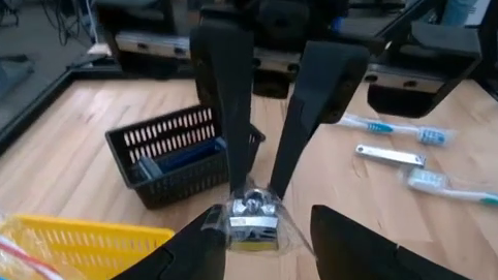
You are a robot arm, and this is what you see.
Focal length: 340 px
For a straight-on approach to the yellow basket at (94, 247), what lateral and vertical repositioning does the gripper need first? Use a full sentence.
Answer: You point straight at the yellow basket at (94, 247) after moving 137 mm left and 110 mm down.
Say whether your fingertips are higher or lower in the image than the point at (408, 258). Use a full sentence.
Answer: In the image, the fingertips appear higher than the point at (408, 258).
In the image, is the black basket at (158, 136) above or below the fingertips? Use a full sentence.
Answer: In the image, the black basket at (158, 136) is above the fingertips.
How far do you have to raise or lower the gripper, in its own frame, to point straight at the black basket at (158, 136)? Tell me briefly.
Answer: The gripper should go 55 mm down.
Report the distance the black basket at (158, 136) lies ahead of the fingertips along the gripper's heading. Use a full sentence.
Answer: The remaining forward travel before the fingers are even with the black basket at (158, 136) is 308 mm.
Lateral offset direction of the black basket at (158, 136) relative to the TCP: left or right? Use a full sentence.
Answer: To bring the tool in line with the black basket at (158, 136), nudge it left.
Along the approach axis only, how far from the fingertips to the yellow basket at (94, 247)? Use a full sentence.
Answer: The forward distance from the fingertips along the gripper's pointing direction to the yellow basket at (94, 247) is 149 mm.
